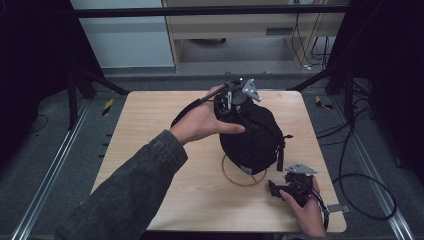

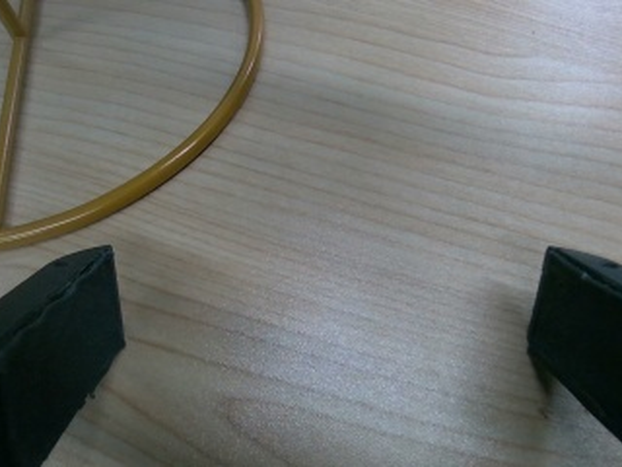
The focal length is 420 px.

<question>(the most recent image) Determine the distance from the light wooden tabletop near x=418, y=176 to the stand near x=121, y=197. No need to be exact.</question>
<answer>~9 cm</answer>
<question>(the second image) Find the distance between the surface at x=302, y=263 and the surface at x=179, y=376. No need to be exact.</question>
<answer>~5 cm</answer>
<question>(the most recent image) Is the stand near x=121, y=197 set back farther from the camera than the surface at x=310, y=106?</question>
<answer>no</answer>
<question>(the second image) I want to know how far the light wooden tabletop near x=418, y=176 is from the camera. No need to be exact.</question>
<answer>~14 cm</answer>
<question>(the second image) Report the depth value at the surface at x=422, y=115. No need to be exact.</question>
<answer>~15 cm</answer>
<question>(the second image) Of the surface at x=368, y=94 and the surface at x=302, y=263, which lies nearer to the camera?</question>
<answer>the surface at x=302, y=263</answer>
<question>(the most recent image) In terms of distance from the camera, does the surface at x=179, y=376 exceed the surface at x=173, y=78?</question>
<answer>no</answer>
